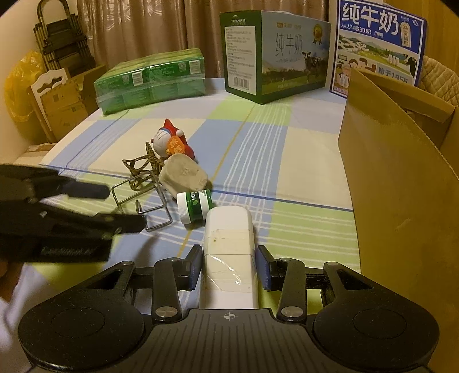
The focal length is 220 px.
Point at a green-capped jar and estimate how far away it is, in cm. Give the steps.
Pixel: (195, 207)
Endpoints: (178, 211), (213, 202)
Size in pixels = √((213 − 178)² + (211 − 202)²) = 36 px
True size ≈ 3.3 cm
Depth = focal length × true size ÷ size in pixels = 220 × 3.3 ÷ 36 = 20.2 cm
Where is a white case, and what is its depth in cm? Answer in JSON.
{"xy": [229, 258], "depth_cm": 13.5}
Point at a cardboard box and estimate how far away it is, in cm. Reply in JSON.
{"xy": [402, 172], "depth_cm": 11.0}
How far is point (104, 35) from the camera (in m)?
1.131
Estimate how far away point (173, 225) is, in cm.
21.3
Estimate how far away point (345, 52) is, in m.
0.375
